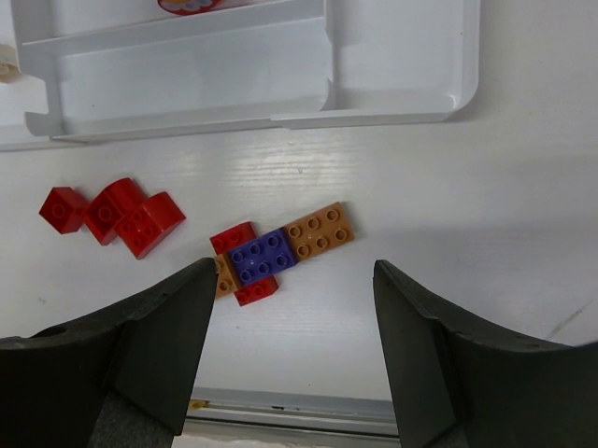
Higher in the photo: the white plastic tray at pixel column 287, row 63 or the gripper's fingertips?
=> the white plastic tray at pixel column 287, row 63
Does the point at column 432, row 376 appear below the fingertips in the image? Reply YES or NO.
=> YES
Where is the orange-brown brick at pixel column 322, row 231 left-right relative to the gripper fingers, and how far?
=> right 1.7 centimeters
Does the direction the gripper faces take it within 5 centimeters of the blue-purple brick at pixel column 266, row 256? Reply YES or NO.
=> NO
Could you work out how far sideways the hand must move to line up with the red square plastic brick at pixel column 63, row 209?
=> left 21.9 centimeters
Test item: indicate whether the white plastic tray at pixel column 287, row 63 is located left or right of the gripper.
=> left
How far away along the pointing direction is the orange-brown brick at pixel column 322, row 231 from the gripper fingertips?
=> 9.4 centimeters
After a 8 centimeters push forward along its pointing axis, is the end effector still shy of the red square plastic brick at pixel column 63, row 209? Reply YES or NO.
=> YES
